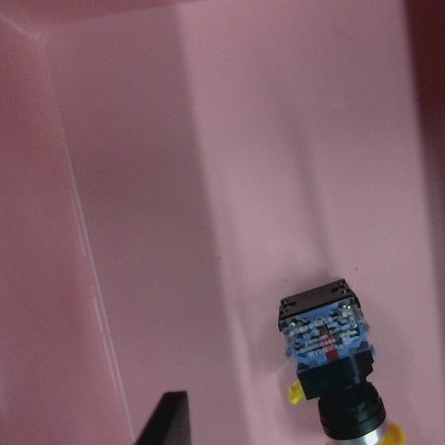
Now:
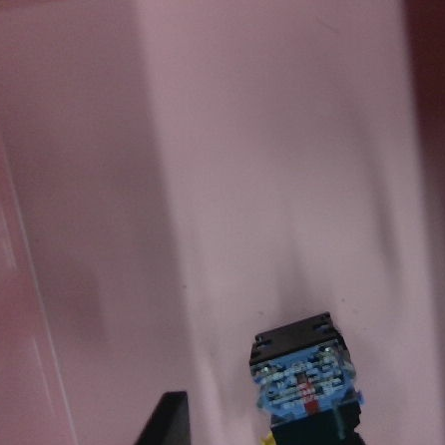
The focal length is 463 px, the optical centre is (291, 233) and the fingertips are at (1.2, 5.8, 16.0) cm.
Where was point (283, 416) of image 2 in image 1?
[308, 363]
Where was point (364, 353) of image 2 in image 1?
[375, 313]
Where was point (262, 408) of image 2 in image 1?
[290, 357]
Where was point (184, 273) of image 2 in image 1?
[218, 247]
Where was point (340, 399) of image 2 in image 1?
[356, 348]
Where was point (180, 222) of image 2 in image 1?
[215, 202]
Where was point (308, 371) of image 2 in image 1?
[329, 324]
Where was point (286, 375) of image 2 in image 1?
[311, 328]
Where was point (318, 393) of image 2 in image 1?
[337, 343]
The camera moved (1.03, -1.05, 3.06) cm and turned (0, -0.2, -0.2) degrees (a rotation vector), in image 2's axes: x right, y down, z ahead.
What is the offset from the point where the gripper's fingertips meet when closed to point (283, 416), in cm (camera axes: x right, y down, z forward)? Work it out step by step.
Same point in image 1: (308, 363)
Lens distortion: small
With the camera's turn undone = (308, 363) rotated by (0, 0.2, 0.2) degrees = (309, 363)
Shift in y = 363 - 416 = -53 px
Pixels from centre = 363 - 233 = 130 px
Depth = (focal length * move down - pixels from centre * move ahead) / shift = (463 * (-1.05) - 130 * 3.06) / (-53) = (-486.15 - 397.8) / (-53) = -883.95 / (-53) = 16.7 cm
Right of the camera = (x - centre x) * depth / focal length = (283 - 291) * 16.7 / 463 = -0.3 cm
Down from the camera = (y - centre y) * depth / focal length = (416 - 233) * 16.7 / 463 = 6.6 cm
From the fingertips = (right, down, depth) - fingertips = (-0.3, 6.6, 16.7) - (1.2, 5.8, 16.0) = (-1.5, 0.8, 0.7) cm
Would the fingertips close on that exact spot? maybe
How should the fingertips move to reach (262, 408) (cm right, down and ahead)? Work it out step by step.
Same point in image 1: (290, 357)
Lens distortion: small
With the camera's turn undone = (290, 357) rotated by (0, 0.2, 0.2) degrees = (291, 357)
Shift in y = 357 - 408 = -51 px
Pixels from centre = 357 - 233 = 124 px
Depth = (focal length * move down - pixels from centre * move ahead) / shift = (463 * (-1.05) - 124 * 3.06) / (-51) = (-486.15 - 379.44) / (-51) = -865.59 / (-51) = 17.0 cm
Right of the camera = (x - centre x) * depth / focal length = (262 - 291) * 17.0 / 463 = -1.1 cm
Down from the camera = (y - centre y) * depth / focal length = (408 - 233) * 17.0 / 463 = 6.4 cm
From the fingertips = (right, down, depth) - fingertips = (-1.1, 6.4, 17.0) - (1.2, 5.8, 16.0) = (-2.3, 0.6, 1.0) cm
Would the fingertips close on that exact spot? maybe
